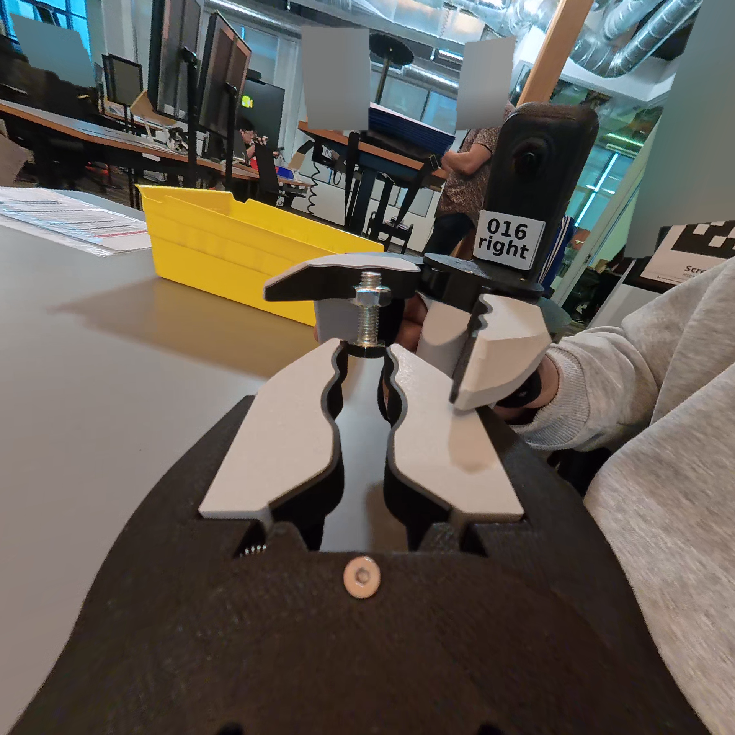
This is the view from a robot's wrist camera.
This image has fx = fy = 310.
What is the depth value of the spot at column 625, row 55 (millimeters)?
2637 millimetres

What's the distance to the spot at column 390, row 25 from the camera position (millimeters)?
3776 millimetres

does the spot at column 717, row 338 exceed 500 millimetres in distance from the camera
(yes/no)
no

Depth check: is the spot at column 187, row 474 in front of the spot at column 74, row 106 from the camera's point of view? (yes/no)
yes

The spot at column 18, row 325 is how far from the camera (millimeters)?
252 millimetres

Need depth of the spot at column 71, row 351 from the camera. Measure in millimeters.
245 millimetres

